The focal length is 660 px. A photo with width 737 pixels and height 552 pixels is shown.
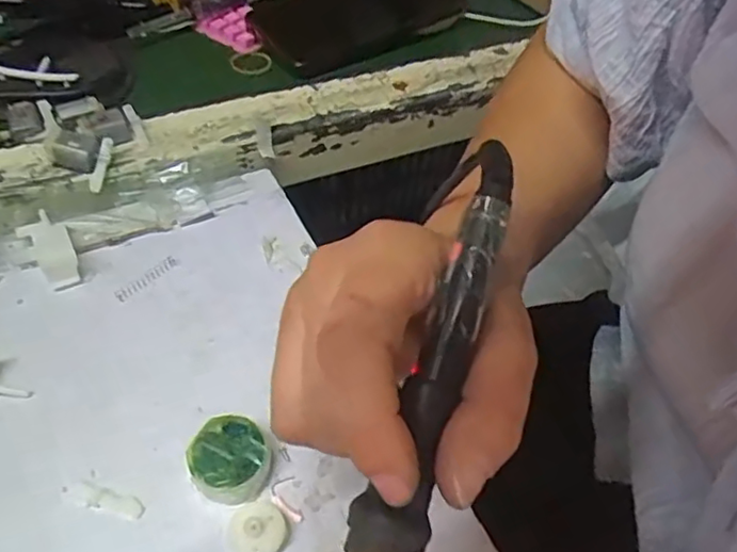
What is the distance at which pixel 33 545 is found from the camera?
255 mm

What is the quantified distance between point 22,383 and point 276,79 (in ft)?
0.958

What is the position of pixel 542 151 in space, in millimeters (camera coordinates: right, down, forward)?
(94, -67, 359)

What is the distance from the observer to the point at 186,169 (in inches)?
15.37

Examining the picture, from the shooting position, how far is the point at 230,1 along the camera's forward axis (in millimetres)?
520

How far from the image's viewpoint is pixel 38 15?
500 millimetres

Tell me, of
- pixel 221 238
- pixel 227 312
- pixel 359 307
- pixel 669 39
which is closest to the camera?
pixel 359 307

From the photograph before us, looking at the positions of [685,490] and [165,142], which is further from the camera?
[165,142]

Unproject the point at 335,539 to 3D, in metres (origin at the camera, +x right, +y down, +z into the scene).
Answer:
(-0.013, 0.106, 0.265)

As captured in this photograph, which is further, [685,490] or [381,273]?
[685,490]

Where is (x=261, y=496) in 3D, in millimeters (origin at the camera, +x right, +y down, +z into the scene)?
(-44, 92, 274)

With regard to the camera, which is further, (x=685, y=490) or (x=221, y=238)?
(x=221, y=238)

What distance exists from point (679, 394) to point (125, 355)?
244 millimetres

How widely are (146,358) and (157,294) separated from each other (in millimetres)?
40

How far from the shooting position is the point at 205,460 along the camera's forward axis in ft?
0.877

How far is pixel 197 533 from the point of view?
26.2 cm

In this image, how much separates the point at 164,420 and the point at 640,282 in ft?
0.705

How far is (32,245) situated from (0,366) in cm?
7.6

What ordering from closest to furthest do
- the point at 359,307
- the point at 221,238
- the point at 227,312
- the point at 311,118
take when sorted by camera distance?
1. the point at 359,307
2. the point at 227,312
3. the point at 221,238
4. the point at 311,118

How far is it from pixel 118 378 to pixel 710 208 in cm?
25.8

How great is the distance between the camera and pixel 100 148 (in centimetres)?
37.4

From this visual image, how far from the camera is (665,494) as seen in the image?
299 mm

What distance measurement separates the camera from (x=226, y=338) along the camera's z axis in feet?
1.066
